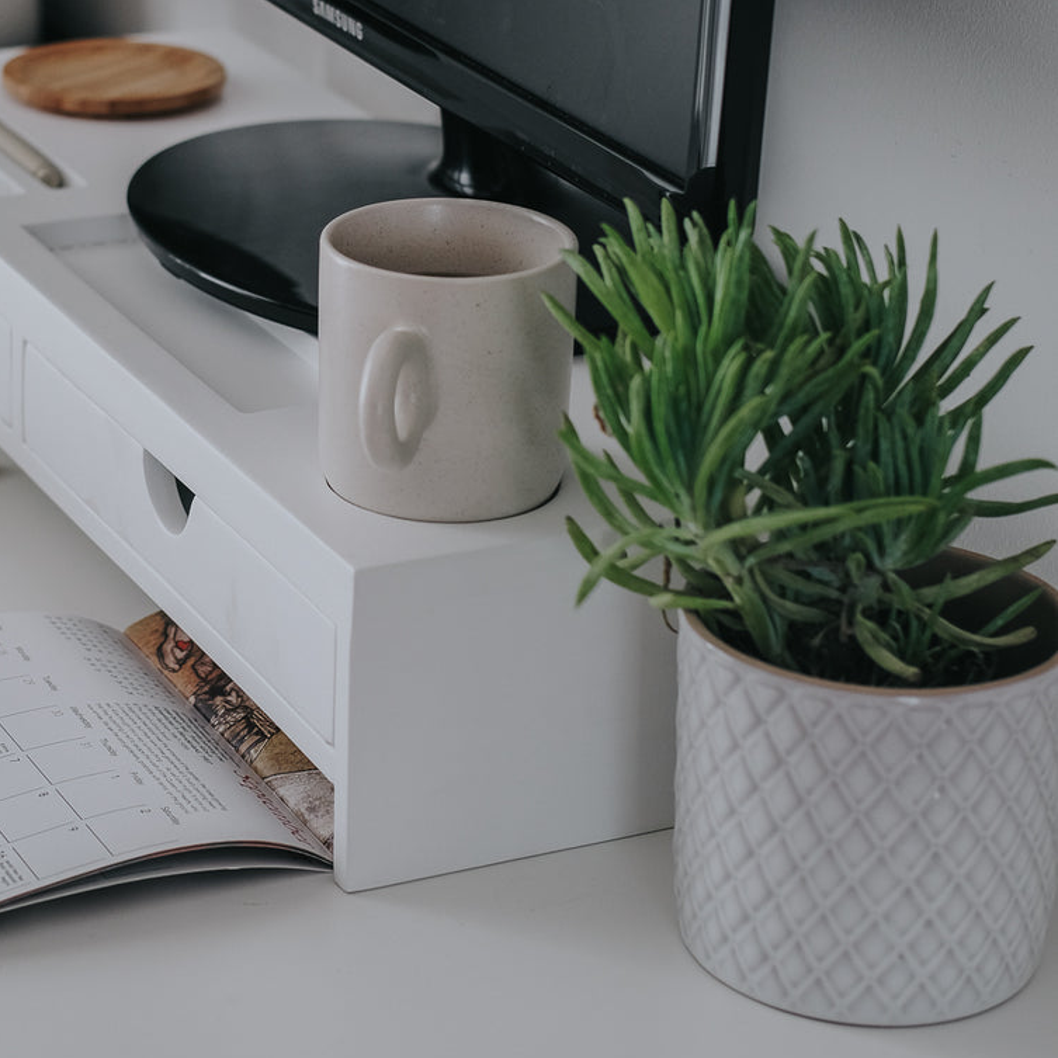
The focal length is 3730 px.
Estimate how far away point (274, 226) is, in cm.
134.3
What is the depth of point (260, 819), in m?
1.16
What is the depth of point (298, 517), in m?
1.14
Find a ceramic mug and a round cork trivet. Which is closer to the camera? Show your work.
Ceramic mug: pixel (443, 357), depth ≈ 112.1 cm
Round cork trivet: pixel (113, 77), depth ≈ 154.7 cm
Comparison: 112.1 < 154.7
Closer: ceramic mug
